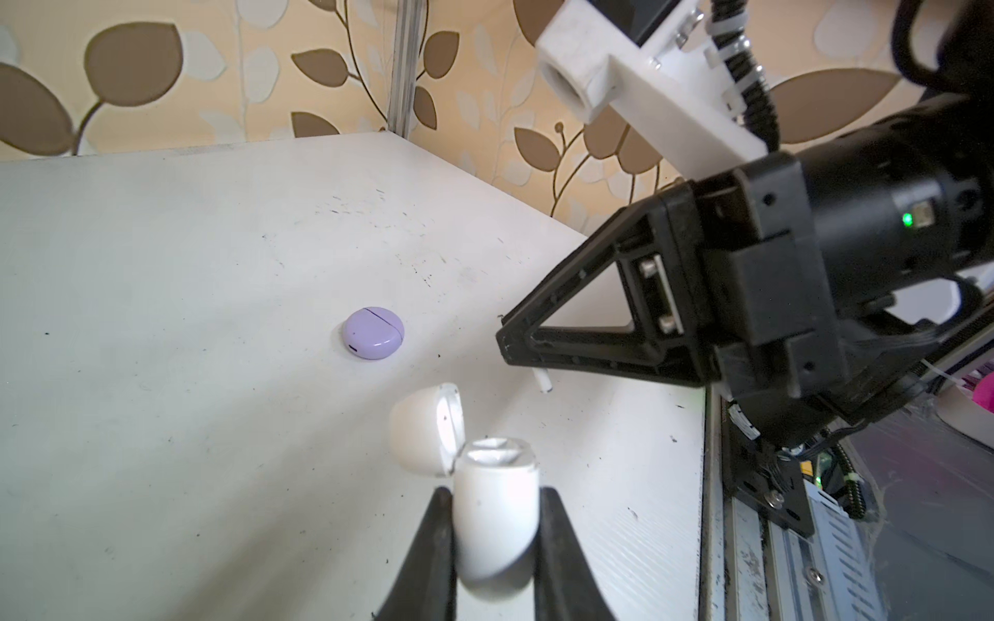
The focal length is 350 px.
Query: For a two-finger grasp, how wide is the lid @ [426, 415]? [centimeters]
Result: 1.9 centimeters
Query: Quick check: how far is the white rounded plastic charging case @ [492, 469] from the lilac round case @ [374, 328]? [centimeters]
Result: 24.0 centimeters
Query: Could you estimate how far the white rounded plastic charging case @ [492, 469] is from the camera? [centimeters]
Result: 7.5 centimeters
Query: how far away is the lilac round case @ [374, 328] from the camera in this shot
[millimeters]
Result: 292 millimeters
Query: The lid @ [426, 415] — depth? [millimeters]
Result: 86 millimeters
